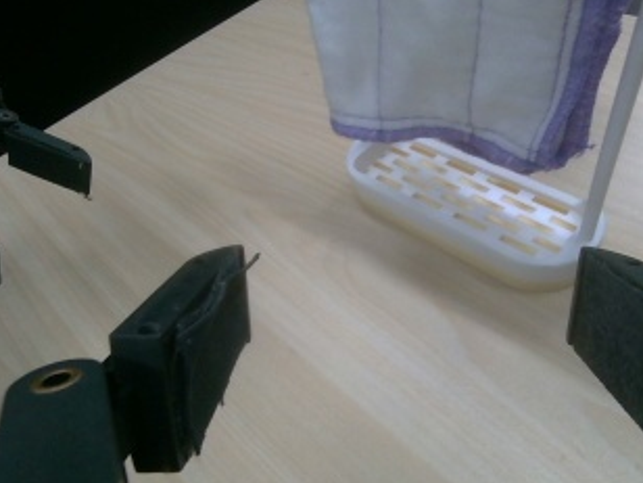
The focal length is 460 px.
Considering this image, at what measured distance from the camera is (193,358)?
0.072 metres

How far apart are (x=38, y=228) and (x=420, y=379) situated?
32.3cm

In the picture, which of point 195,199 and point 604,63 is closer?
point 604,63

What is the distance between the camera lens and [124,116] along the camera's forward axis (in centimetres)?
46.4

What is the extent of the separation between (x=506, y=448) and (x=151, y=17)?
960 millimetres

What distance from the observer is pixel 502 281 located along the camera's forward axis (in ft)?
0.792

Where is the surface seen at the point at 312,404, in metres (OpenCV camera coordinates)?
(-0.004, 0.082, 0.229)

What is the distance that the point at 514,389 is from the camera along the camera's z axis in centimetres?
20.6

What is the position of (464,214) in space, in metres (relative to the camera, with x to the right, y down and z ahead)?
(0.086, -0.016, 0.264)

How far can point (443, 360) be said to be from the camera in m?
0.225

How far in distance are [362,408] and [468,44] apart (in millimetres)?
169

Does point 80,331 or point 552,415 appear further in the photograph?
point 80,331

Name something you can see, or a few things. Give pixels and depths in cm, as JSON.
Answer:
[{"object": "cloth", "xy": [458, 61], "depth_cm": 17.8}]

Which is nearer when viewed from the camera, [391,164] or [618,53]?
[391,164]

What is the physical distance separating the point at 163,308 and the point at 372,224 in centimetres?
22.8

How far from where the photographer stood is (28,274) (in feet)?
1.139

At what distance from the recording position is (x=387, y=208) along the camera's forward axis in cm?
28.2

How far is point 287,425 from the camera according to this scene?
22.6 centimetres
